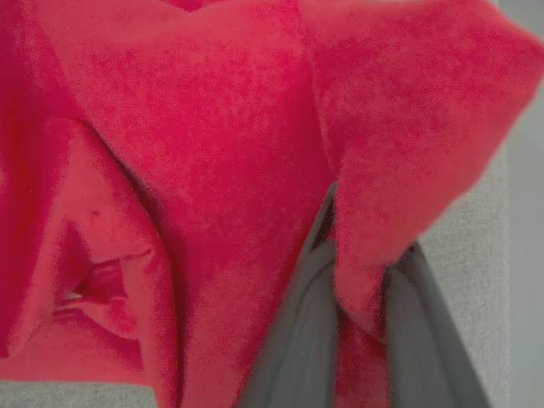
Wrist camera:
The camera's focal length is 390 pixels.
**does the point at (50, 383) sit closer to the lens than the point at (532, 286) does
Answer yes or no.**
Yes.

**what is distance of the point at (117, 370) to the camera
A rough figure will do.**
Its depth is about 16 cm.

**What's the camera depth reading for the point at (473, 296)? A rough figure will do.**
The depth is 18 cm.

